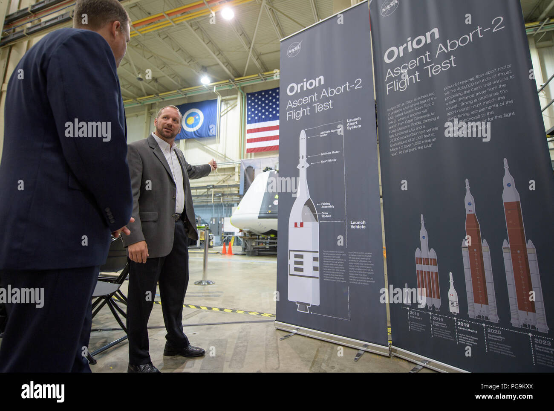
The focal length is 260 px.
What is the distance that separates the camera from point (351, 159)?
2330 millimetres

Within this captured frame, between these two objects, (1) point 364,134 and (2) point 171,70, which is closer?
(1) point 364,134

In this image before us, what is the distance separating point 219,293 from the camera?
4047 mm

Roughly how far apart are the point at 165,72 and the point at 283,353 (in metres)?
15.9

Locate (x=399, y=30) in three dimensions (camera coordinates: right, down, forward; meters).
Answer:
(1.00, -1.42, 2.13)

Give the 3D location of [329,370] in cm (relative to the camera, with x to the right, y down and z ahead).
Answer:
(36, 111, 177)

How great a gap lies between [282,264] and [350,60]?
206cm

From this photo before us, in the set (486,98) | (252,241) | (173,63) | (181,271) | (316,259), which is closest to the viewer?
(486,98)

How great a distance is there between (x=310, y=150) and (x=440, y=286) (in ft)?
5.21

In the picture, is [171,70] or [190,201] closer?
[190,201]

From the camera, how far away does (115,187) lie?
3.07ft

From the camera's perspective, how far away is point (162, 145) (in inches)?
81.8

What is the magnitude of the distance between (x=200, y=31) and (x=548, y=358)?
13840 mm

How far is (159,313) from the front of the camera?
3.14 meters

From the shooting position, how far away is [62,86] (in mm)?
852

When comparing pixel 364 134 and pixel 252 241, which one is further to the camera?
pixel 252 241

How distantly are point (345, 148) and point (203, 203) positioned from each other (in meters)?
15.5

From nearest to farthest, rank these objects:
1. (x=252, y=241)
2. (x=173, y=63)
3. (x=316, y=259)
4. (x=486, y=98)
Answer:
1. (x=486, y=98)
2. (x=316, y=259)
3. (x=252, y=241)
4. (x=173, y=63)

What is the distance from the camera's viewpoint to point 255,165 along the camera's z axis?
12.1 m

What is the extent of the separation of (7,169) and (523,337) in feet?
8.06

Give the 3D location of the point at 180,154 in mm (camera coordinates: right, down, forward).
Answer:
(-832, -435, 2258)

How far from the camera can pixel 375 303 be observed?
208 cm

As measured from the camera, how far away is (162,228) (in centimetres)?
180
